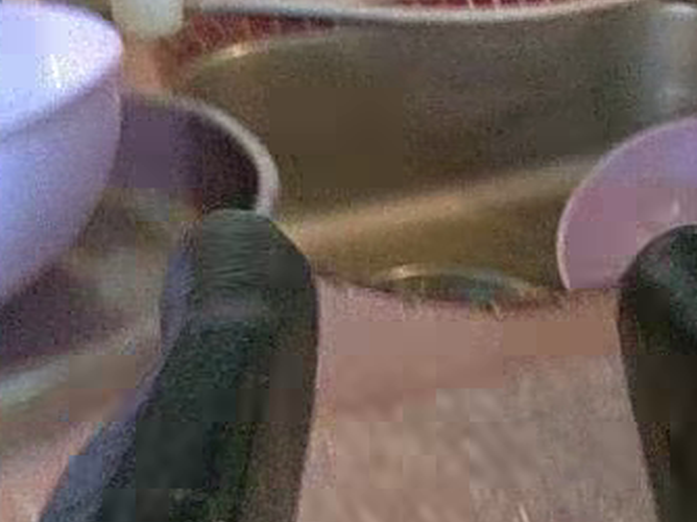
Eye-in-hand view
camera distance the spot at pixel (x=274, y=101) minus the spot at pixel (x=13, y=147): 0.324 m
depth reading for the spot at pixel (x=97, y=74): 0.197 m
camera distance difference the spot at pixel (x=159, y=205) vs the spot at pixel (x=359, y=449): 0.081 m
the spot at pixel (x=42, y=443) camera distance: 0.189 m
